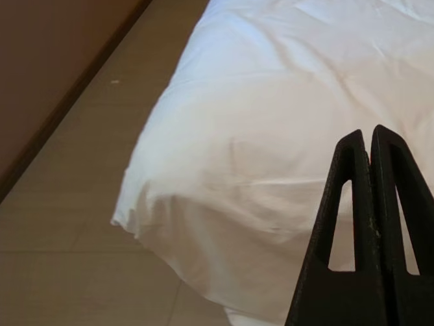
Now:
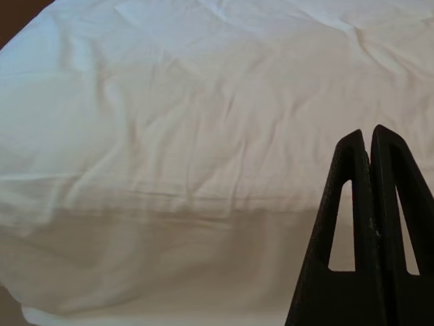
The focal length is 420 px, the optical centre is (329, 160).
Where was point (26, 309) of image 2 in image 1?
[234, 317]
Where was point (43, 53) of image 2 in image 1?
[254, 52]
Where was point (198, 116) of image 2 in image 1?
out of view
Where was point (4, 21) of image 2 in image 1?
[81, 22]
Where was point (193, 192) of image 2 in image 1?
out of view
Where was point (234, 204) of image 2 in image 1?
out of view
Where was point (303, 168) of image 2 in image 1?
out of view
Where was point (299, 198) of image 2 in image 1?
out of view
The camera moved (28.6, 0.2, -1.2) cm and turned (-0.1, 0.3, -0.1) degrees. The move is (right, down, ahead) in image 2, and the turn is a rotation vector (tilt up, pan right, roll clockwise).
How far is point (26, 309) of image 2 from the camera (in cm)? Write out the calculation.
Match in image 1: (234, 317)
Lens distortion: too large to triangulate
Depth ≈ 55.6 cm
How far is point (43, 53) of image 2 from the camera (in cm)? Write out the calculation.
Match in image 1: (254, 52)
Lens distortion: small
Corrected for the turn = (254, 52) rotated by (0.1, -0.3, 0.1) degrees = (252, 51)
Disparity in x = 252 - 43 = 209 px
Pixels from centre = 252 - 329 = -77 px
Depth = (focal length · move right - pixels from centre · move ahead) / disparity = (420 · 28.6 - (-77) · (-1.2)) / 209 = (12012 - 92.4) / 209 = 11919.6 / 209 = 57.0 cm
